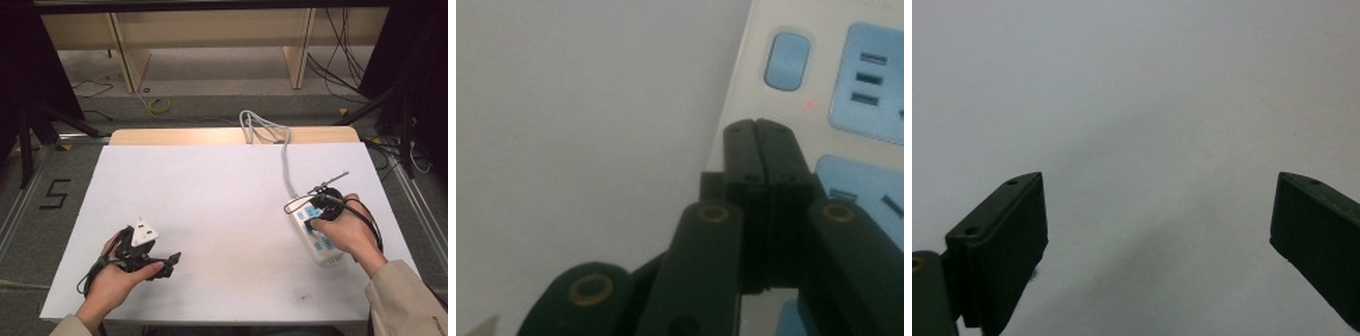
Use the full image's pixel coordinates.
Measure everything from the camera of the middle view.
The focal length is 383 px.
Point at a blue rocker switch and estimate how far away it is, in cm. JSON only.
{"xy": [786, 59], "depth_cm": 12.0}
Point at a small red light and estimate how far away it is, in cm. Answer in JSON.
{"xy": [811, 102], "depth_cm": 11.7}
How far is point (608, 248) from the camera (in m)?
0.15
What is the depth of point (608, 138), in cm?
15.2
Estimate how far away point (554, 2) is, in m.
0.16
